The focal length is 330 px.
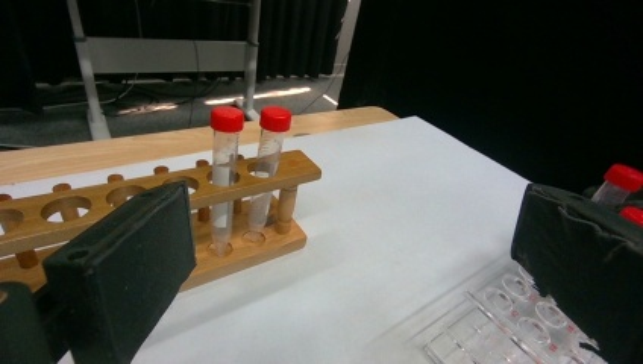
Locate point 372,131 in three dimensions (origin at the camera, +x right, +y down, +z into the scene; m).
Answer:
(0.085, -0.086, 0.552)

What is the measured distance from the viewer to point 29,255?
22.3cm

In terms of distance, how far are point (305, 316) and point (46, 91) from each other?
2.072 m

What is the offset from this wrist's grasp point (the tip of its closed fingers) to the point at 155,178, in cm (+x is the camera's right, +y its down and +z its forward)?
(-11.9, -1.0, 10.3)

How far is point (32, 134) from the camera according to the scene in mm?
1379

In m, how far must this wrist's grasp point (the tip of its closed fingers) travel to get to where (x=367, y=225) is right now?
0.246

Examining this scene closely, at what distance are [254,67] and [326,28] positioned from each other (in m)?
0.935

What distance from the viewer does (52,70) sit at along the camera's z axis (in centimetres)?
167.7

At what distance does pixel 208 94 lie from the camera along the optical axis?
202.3cm

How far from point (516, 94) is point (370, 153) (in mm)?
772

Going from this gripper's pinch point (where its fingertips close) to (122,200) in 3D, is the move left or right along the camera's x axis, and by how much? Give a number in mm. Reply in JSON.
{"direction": "left", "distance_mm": 133}

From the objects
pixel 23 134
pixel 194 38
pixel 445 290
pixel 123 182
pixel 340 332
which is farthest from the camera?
pixel 194 38

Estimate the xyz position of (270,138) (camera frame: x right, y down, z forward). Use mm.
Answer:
(-35, -30, 227)

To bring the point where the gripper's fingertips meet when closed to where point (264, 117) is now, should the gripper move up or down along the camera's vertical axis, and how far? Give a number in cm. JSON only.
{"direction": "up", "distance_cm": 5.1}

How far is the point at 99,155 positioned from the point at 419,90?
1.254m

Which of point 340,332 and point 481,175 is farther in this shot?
point 481,175

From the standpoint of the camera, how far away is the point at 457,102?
3.982 feet

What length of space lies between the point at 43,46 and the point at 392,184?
1.993 meters

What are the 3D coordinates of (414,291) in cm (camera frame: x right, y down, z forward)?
(8.2, 9.6, 29.0)

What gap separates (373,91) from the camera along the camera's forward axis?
5.164 ft

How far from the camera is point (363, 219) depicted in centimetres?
36.0

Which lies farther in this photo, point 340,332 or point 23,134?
point 23,134

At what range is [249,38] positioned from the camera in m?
1.687

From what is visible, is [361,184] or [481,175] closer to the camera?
[361,184]

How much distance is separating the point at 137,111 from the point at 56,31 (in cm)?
52.3

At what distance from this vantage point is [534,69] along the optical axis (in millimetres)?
941

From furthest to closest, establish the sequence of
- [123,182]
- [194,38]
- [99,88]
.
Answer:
[194,38], [99,88], [123,182]
